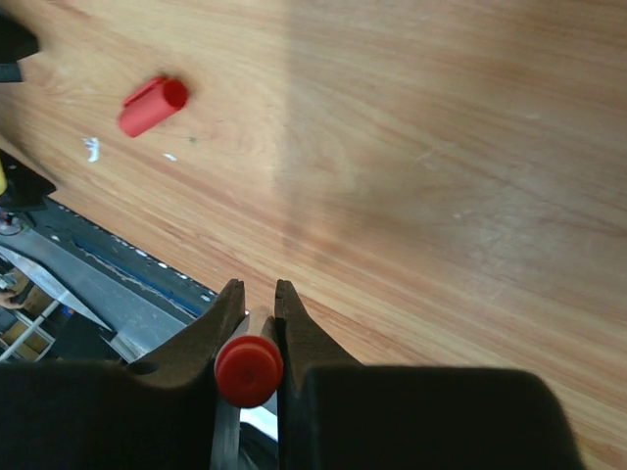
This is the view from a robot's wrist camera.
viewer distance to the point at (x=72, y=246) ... 431mm.
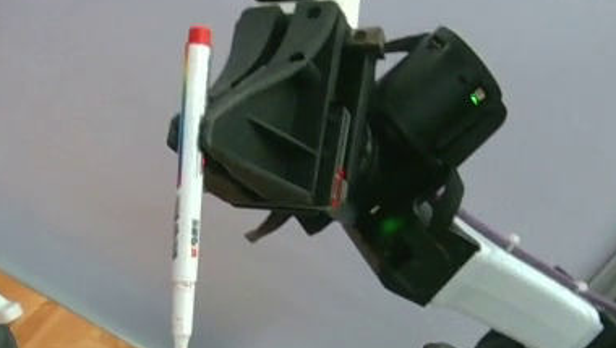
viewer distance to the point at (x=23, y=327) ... 771mm.
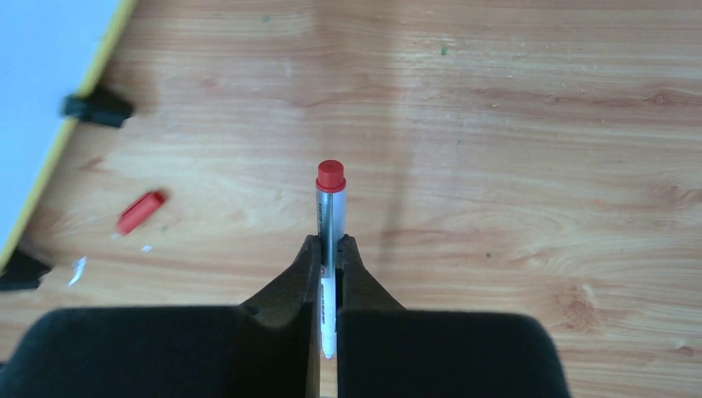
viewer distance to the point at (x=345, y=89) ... 215mm.
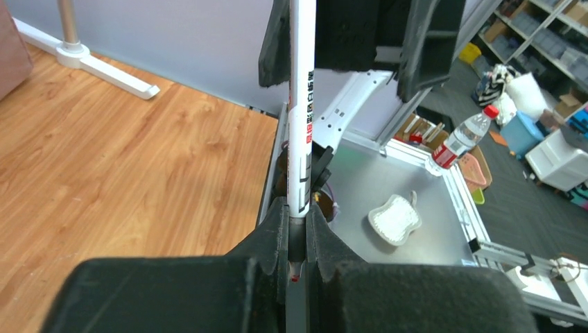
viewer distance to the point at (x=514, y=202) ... 2647mm.
